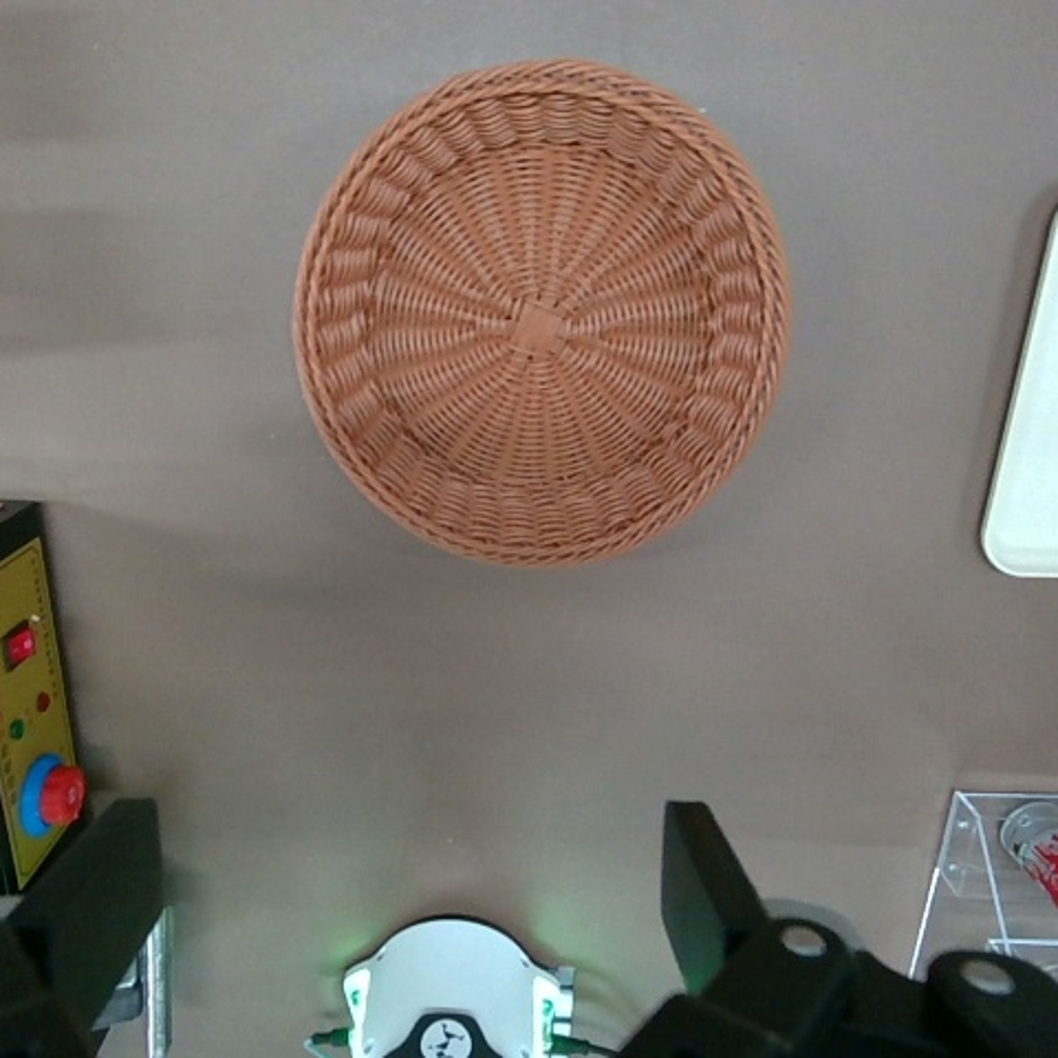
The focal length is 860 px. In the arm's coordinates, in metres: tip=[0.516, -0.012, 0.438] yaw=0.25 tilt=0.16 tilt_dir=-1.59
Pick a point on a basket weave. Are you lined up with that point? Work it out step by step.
Basket weave: pixel (543, 298)
Where the gripper would land: (486, 418)
Offset right in the picture ≈ 0.036 m
Offset up in the picture ≈ 0.076 m
Picture right, in the arm's axes = (cos(yaw), sin(yaw)) = (cos(0.25), sin(0.25)) = (0.969, 0.247)
Picture up, in the arm's axes = (-sin(yaw), cos(yaw)) = (-0.247, 0.969)
Move = offset right * picture right + offset up * picture up = 0.036 * (0.969, 0.247) + 0.076 * (-0.247, 0.969) = (0.016, 0.083) m
Target = tip + move = (0.516, -0.012) + (0.016, 0.083) = (0.532, 0.071) m
Distance to move = sqrt(0.016^2 + 0.083^2) = 0.085 m
Lined up (within 0.02 m)? 0.085 >= 0.02, so no
